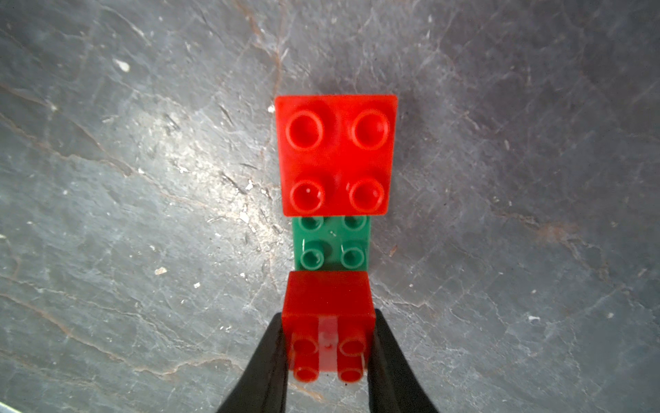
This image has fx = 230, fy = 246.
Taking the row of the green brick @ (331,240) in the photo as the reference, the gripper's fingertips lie below it.
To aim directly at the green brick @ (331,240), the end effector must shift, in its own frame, up.
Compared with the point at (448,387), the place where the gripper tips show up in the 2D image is higher.
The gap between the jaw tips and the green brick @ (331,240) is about 3.7 centimeters.
